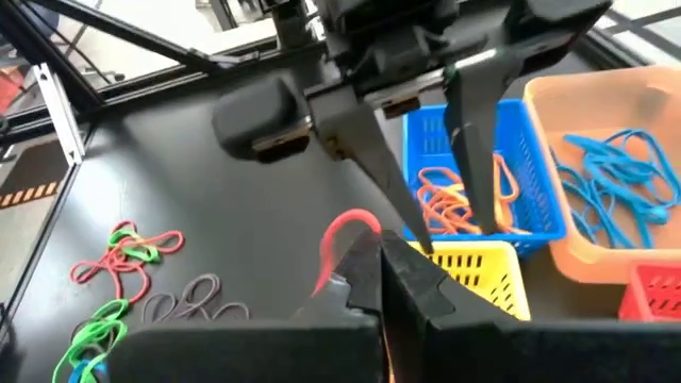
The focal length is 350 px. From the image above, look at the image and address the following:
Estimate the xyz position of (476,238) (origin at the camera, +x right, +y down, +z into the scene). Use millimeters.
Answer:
(100, 34, 251)

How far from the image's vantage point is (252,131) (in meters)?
0.160

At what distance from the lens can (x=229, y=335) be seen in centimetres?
3.5

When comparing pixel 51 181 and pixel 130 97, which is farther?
pixel 130 97

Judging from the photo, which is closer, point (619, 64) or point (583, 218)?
point (583, 218)

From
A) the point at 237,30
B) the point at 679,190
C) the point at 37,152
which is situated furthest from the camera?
the point at 237,30

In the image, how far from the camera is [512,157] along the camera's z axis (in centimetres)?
33.9

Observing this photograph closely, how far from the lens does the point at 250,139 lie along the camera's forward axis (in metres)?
0.165

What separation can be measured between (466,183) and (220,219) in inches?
11.60

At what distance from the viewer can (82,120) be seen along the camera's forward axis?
1.899ft

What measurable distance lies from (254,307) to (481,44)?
273mm

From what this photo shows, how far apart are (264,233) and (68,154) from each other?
1.245 ft

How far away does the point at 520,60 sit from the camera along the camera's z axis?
0.156 m

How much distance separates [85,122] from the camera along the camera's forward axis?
58.1 cm

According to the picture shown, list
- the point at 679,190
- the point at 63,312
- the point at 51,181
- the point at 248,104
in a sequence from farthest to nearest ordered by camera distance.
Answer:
the point at 51,181 → the point at 63,312 → the point at 679,190 → the point at 248,104

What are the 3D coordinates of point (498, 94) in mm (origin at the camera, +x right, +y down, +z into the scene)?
(72, -44, 155)

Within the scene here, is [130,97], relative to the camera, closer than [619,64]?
No

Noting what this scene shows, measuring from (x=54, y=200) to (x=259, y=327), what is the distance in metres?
0.581

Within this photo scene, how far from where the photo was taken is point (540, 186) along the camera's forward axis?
0.276 m

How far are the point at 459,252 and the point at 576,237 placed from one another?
0.076 meters

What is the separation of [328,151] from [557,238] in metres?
0.175

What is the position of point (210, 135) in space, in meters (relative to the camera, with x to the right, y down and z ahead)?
(-0.184, -0.080, 0.494)

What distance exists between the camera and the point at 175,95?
589 millimetres
